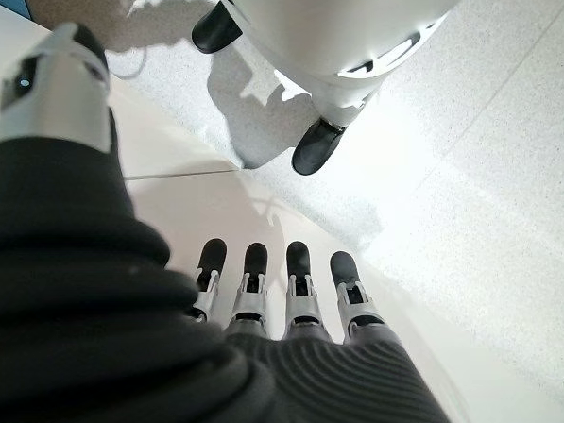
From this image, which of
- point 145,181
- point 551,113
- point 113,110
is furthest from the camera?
point 551,113

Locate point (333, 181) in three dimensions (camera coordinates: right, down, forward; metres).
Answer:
(0.103, -0.060, 0.591)

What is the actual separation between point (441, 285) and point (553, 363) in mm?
233

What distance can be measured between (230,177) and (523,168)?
53.5 cm

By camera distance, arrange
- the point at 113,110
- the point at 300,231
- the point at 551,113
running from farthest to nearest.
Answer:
the point at 551,113
the point at 300,231
the point at 113,110

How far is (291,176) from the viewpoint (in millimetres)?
594

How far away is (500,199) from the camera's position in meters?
0.58

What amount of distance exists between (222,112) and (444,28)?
1.410ft

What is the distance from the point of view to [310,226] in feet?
1.52

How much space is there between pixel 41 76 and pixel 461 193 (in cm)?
64.9

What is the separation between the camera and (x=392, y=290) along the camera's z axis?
46.1 cm

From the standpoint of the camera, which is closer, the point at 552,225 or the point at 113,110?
the point at 113,110

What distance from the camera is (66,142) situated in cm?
5.7

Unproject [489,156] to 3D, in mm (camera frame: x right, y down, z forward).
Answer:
(379, -103, 570)

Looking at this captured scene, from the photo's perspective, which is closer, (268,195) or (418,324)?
(418,324)

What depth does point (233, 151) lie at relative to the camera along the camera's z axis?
59.1 centimetres

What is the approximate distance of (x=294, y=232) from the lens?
14.11 inches

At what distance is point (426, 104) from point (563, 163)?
0.853 feet

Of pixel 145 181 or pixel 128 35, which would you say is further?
pixel 128 35

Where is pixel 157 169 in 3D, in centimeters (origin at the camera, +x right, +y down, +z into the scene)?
(-9.9, -3.4, 23.2)

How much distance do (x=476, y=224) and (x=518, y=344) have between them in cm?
23.2

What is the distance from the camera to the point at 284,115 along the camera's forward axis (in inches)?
22.85

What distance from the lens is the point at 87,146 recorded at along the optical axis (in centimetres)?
6.0
